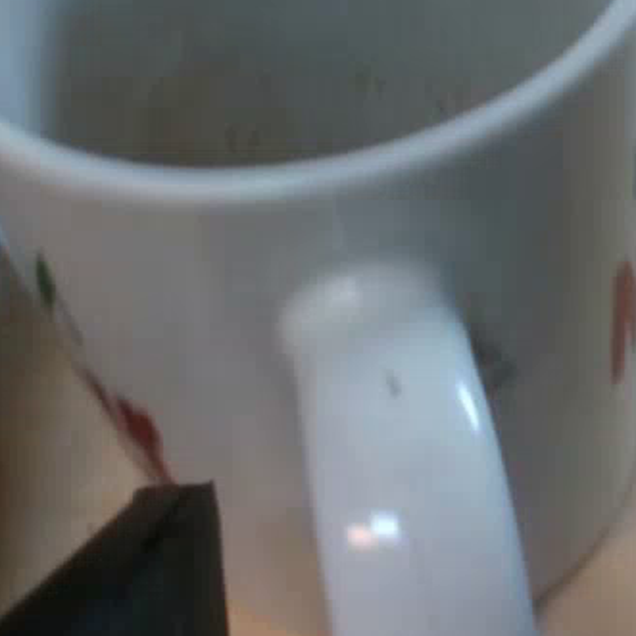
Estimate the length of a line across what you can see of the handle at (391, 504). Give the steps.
Real span ≈ 1.6 cm
Edges: (315, 518), (506, 484)
Apparent span = √((506 − 315)² + (518 − 484)²) = 194 px
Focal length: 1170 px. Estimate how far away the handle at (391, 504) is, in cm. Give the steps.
Depth = focal length × real span ÷ apparent span = 1170 × 1.6 ÷ 194 = 9.6 cm
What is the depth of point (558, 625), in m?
0.173
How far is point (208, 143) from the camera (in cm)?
17.0
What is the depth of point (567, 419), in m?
0.144
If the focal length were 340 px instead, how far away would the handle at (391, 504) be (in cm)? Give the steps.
Depth = focal length × real span ÷ apparent span = 340 × 1.6 ÷ 194 = 2.8 cm
